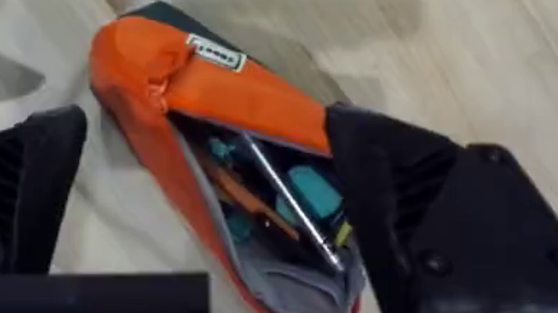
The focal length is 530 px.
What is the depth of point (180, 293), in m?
0.10
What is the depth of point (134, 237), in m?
0.37
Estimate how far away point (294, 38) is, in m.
0.35
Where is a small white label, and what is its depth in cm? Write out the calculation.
Position in the image: (212, 52)
Edges: (186, 41), (244, 64)
Span in pixels = sqrt((244 - 186)**2 + (64 - 41)**2) = 62 px
Actual span ~ 3.8 cm
Distance from the camera = focal length * actual span / span in pixels = 530 * 3.8 / 62 = 32.5 cm
